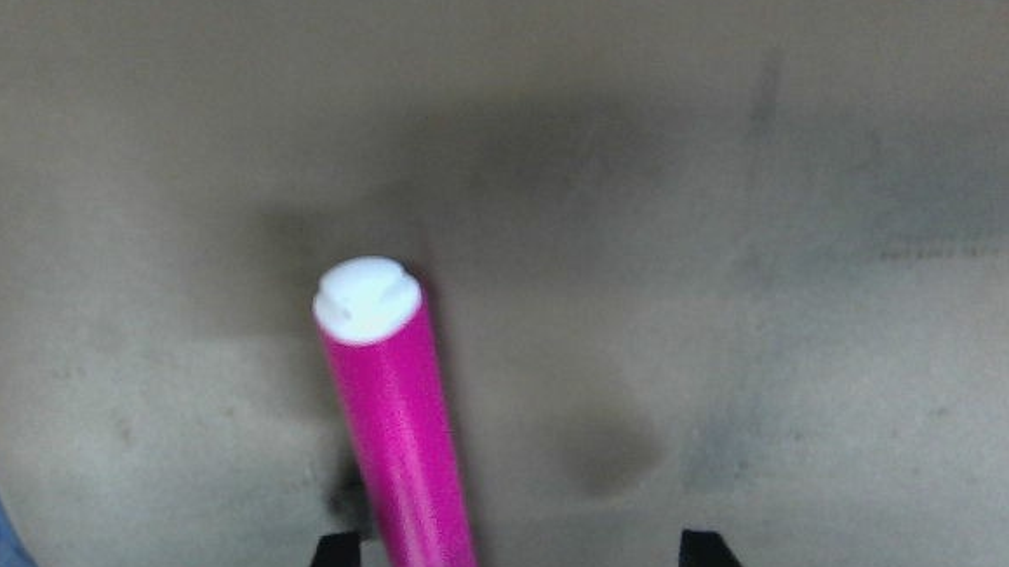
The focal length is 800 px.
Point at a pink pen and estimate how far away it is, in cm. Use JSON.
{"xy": [369, 305], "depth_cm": 11.0}
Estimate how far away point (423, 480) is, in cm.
12.8
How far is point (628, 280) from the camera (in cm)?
12.6
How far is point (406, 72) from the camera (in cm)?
10.4
